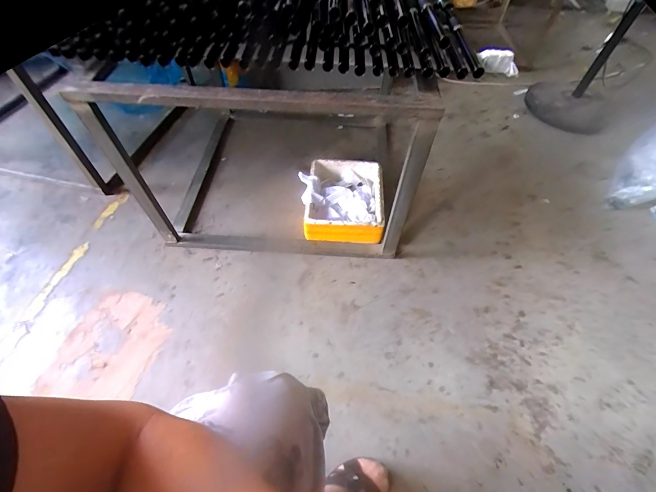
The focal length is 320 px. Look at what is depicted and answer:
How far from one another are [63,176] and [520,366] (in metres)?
1.478

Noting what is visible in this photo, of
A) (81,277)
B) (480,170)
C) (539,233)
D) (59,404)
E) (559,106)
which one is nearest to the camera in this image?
(59,404)

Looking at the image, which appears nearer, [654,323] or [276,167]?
[654,323]

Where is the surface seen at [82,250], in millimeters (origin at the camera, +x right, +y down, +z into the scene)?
(-738, 13, 971)

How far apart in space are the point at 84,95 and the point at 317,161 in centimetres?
60.9

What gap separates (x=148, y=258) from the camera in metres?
0.941

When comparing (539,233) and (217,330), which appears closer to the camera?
(217,330)

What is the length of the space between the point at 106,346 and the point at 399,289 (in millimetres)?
774

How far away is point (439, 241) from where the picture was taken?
1021mm

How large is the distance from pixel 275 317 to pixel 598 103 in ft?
5.139

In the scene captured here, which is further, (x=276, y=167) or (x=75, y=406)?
(x=276, y=167)

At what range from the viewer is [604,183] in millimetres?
1151

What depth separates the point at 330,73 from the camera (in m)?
0.589

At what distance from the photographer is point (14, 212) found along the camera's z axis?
1.038 m

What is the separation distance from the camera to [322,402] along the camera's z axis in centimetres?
53.3

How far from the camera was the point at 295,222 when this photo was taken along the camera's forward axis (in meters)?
1.035

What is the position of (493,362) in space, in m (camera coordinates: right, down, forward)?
(0.406, 0.286, 0.795)

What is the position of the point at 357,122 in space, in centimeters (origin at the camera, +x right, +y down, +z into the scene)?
(11.6, -48.7, 127.4)

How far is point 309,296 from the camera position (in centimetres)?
90.3

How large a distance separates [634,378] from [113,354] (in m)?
1.269

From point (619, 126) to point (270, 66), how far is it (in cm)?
164.5

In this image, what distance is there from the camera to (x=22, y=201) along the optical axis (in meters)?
1.042

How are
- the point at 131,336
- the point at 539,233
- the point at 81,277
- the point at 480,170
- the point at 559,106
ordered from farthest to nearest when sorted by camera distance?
the point at 559,106 > the point at 480,170 > the point at 539,233 > the point at 81,277 > the point at 131,336
